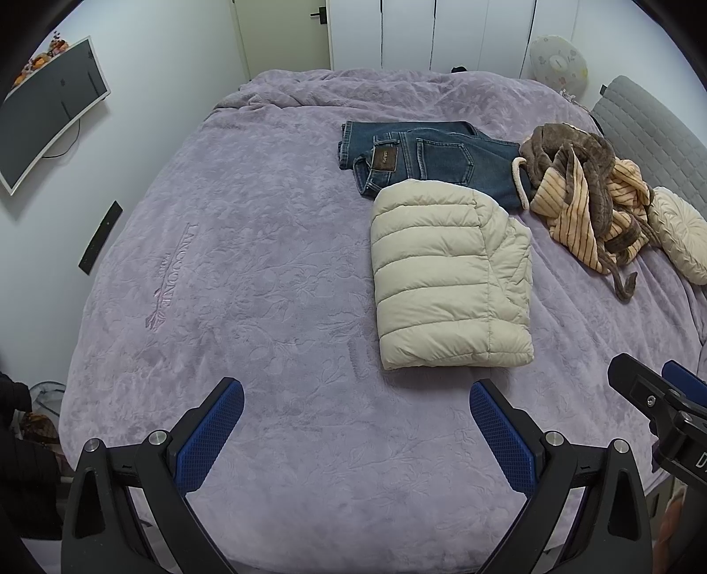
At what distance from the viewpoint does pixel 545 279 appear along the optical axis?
44.8 cm

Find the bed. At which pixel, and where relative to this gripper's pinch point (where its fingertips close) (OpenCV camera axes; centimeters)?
(248, 282), offset (-18.6, -6.7, 31.2)

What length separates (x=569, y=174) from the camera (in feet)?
1.381

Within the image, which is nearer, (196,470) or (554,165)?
(196,470)

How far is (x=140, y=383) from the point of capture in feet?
1.171

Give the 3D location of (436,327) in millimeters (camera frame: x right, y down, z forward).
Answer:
(95, 31, 312)

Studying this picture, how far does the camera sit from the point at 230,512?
27.0 cm

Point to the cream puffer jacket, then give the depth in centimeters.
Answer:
[446, 282], 33.1 centimeters

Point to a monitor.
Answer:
[48, 110]

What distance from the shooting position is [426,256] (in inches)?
13.76

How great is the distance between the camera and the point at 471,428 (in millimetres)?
335

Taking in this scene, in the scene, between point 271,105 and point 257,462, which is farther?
point 271,105

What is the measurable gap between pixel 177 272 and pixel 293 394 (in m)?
0.340

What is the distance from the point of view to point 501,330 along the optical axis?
11.90 inches

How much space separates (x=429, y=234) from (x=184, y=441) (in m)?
0.354

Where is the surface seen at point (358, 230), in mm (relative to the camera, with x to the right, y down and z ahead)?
(4, -132, 495)

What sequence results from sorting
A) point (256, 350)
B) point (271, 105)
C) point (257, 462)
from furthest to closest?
point (271, 105), point (256, 350), point (257, 462)

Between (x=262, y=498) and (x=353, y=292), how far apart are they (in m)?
0.347

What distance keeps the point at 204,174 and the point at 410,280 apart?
25.25 inches

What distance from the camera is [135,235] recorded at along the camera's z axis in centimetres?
50.4
